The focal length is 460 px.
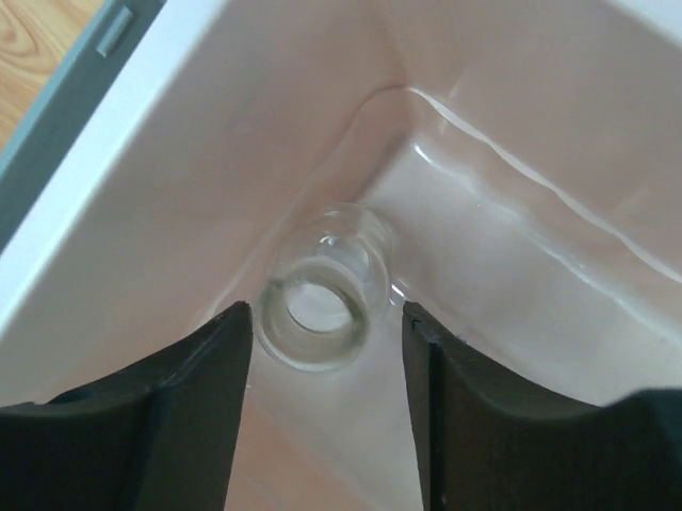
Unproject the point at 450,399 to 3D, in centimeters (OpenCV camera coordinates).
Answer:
(1.9, 2.6, 8.1)

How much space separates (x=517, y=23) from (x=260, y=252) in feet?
0.47

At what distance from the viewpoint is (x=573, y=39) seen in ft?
0.36

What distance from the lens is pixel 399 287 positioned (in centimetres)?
22.8

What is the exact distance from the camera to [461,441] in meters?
0.07

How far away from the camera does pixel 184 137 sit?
0.12 m

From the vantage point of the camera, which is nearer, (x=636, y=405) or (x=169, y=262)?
(x=636, y=405)

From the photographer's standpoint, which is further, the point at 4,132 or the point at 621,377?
the point at 4,132

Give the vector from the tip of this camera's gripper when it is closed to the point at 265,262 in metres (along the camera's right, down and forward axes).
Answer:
(-0.033, -0.015, 0.078)

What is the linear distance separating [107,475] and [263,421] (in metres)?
0.20

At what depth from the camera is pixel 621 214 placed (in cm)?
18.3

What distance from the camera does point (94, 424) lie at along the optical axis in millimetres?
56

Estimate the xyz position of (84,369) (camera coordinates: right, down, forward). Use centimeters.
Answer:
(-8.0, 3.6, 14.4)

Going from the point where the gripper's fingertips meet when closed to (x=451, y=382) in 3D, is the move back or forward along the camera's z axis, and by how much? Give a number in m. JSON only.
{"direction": "back", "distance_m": 0.066}

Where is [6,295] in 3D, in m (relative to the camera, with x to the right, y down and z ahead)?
(-0.075, 0.009, 0.103)

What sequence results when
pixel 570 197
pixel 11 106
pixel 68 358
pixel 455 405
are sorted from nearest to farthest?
1. pixel 455 405
2. pixel 68 358
3. pixel 570 197
4. pixel 11 106

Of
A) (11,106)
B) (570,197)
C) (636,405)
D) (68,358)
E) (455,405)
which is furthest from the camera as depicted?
(11,106)

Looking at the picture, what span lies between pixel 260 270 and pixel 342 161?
68 millimetres

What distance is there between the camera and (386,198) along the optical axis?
228 millimetres

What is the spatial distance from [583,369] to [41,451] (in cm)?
22.2

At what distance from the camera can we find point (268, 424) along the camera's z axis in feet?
0.80

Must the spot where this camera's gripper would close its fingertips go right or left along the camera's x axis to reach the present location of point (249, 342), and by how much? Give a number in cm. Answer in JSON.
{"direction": "left", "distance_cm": 2.4}

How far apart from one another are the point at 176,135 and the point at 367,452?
0.19 metres

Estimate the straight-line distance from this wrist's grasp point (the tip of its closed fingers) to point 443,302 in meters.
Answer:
0.09

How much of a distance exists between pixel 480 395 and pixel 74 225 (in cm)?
9.3

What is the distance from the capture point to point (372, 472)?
23.5 cm

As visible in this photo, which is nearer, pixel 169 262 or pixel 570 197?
pixel 169 262
